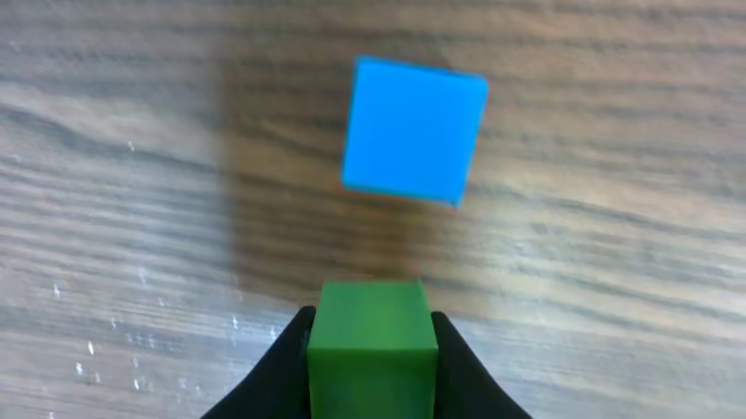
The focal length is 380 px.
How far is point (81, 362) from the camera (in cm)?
13.3
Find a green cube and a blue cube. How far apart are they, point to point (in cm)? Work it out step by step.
Green cube: pixel (374, 343), depth ~ 7.5 cm
Blue cube: pixel (417, 104), depth ~ 8.1 cm
Offset across the image ~ 5.0 cm
Depth offset = 8.1 - 7.5 = 0.6 cm
Straight-line distance = sqrt(offset across the image**2 + depth offset**2) = sqrt(5.0**2 + 0.6**2) = 5.0 cm
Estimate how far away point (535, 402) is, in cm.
13.0
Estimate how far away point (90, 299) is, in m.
0.125
